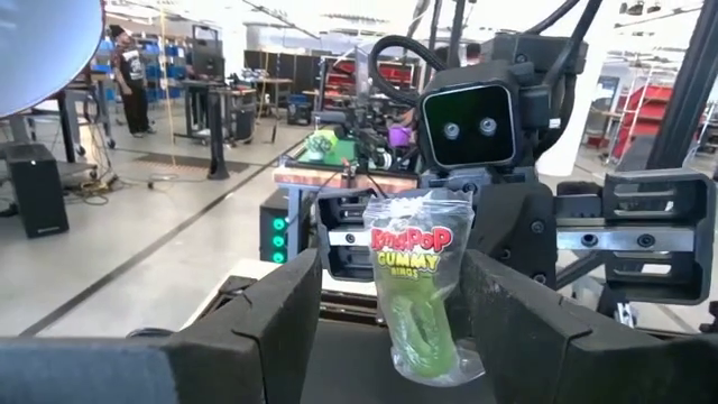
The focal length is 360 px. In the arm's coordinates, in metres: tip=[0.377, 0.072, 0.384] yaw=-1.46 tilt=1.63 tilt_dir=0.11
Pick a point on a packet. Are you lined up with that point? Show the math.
Packet: at (415, 285)
Going straight down, the gripper lands at: (394, 268)
Gap right in the picture ≈ 0.007 m
Gap up in the picture ≈ -0.001 m
Picture right, in the arm's axes = (cos(yaw), sin(yaw)) = (cos(-1.46), sin(-1.46)) = (0.111, -0.994)
Picture up, in the arm's axes = (-sin(yaw), cos(yaw)) = (0.994, 0.111)
Move = gap right * picture right + gap up * picture up = 0.007 * (0.111, -0.994) + (-0.001) * (0.994, 0.111) = (0.000, -0.007) m
Goal = tip + move = (0.377, 0.072) + (0.000, -0.007) = (0.377, 0.065) m
Length of the move = sqrt(0.000^2 + (-0.007)^2) = 0.007 m
Lined up (within 0.02 m)? 0.007 < 0.02, so yes
